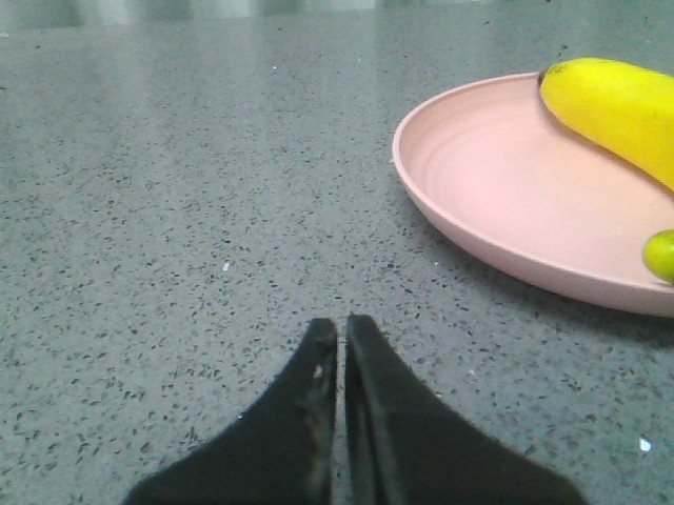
* **the banana seen at column 621, row 105 camera range:** 251 millimetres
* **more remote of the spot at column 637, row 167 and the spot at column 225, row 88:** The spot at column 225, row 88
* **the pink plate seen at column 495, row 179 depth:** 265 millimetres
* **the spot at column 81, row 228 distance to camera:** 251 millimetres
* **greater camera distance (the spot at column 466, row 259, the spot at column 456, row 181):** The spot at column 456, row 181
* **range to the spot at column 499, row 234:** 225 millimetres
* **depth at the spot at column 506, row 215:** 238 millimetres
